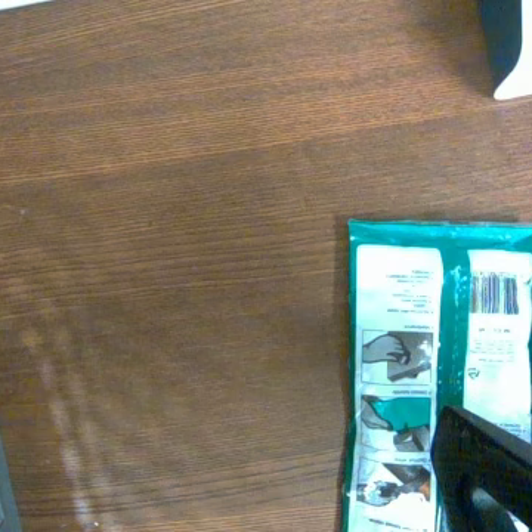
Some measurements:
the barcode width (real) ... 3.3 centimeters
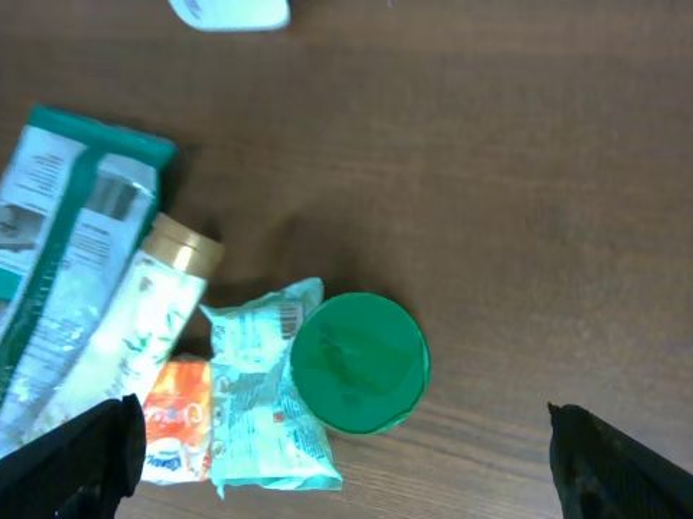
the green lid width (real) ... 6.4 centimeters
